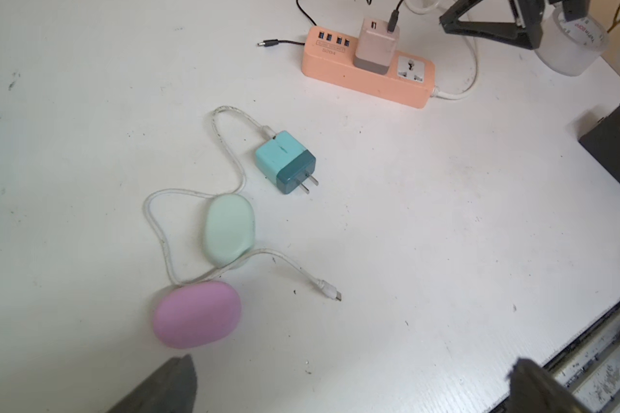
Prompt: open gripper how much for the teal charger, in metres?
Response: 0.049 m

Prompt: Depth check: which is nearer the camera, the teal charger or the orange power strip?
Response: the teal charger

